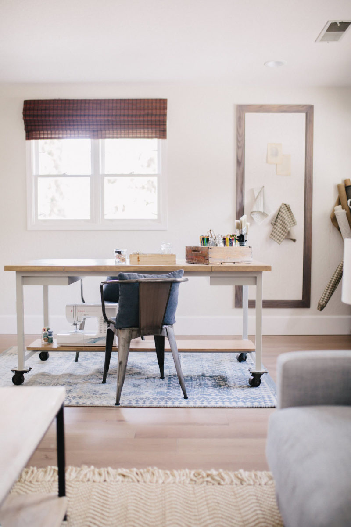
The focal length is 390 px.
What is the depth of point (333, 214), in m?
3.994
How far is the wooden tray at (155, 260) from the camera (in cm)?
264.5
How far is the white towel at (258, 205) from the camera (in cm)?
397.1
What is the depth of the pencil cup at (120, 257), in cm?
267.8
